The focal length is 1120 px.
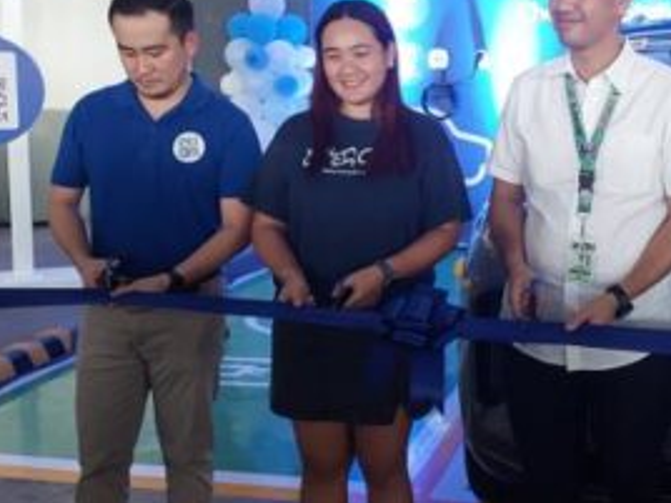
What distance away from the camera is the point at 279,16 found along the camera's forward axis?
27.2 feet

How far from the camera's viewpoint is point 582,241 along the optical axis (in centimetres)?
231

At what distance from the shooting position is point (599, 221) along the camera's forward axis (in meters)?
2.29

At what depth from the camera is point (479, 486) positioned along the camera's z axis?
117 inches

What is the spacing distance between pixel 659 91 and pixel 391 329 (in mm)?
741

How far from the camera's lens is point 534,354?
2359 millimetres

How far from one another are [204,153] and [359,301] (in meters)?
0.58

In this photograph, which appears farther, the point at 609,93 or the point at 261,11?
the point at 261,11

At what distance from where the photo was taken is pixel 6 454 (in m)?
4.22

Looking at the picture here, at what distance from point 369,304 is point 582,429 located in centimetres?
55

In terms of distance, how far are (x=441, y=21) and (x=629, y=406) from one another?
20.7 feet

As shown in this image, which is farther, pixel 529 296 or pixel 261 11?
pixel 261 11

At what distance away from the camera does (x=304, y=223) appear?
243 centimetres

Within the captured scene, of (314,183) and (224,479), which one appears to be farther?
(224,479)

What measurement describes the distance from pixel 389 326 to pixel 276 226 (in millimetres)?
374

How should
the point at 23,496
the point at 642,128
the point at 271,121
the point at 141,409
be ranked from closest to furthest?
the point at 642,128
the point at 141,409
the point at 23,496
the point at 271,121

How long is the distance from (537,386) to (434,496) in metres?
1.34

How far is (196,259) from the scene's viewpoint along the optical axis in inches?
103

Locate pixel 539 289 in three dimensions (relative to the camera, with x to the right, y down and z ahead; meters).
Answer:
(0.44, 0.08, 2.40)

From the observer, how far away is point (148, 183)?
2.66 m

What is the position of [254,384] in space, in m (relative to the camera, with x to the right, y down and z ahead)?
(-0.34, 0.57, 4.98)

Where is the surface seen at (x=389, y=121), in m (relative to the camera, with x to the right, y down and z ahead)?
(0.11, -0.27, 2.36)

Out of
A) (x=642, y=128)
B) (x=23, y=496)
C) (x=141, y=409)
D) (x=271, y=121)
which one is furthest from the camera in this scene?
(x=271, y=121)
